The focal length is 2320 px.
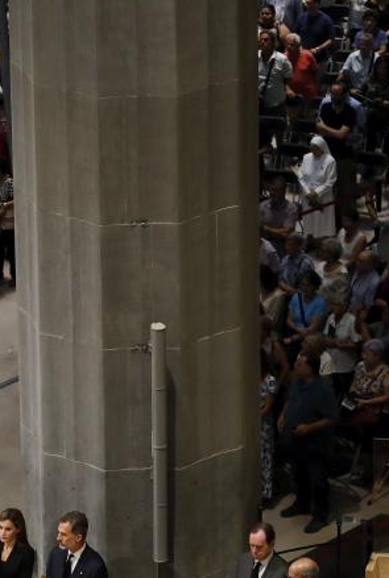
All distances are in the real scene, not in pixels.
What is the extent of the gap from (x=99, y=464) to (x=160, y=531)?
676mm

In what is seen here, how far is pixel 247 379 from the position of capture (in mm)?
17340

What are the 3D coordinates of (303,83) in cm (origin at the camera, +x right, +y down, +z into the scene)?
(128, -240, 2705)

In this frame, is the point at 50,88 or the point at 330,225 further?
the point at 330,225

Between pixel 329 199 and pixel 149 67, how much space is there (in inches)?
345

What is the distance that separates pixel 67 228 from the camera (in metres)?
16.6

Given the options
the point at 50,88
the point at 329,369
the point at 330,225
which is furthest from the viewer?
the point at 330,225

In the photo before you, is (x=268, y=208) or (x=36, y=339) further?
(x=268, y=208)

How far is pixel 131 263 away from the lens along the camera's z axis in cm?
1660

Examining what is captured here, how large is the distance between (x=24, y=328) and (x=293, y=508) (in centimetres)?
280

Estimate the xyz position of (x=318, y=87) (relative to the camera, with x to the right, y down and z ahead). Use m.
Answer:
(1.47, -2.39, 27.42)

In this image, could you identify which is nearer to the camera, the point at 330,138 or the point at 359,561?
the point at 359,561

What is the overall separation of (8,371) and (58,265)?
6.55 meters

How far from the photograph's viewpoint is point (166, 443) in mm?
16957

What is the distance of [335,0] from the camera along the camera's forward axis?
2972cm

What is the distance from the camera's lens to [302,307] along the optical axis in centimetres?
2094

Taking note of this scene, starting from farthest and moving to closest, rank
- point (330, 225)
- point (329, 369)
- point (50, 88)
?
point (330, 225) > point (329, 369) > point (50, 88)

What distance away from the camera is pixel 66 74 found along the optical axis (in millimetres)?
16247

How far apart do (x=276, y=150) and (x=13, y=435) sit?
5.77m

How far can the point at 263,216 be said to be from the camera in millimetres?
23121

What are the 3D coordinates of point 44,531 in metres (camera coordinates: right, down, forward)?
(-1.14, 1.85, 17.62)

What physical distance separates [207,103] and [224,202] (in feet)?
2.54

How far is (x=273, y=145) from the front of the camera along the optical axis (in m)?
27.1
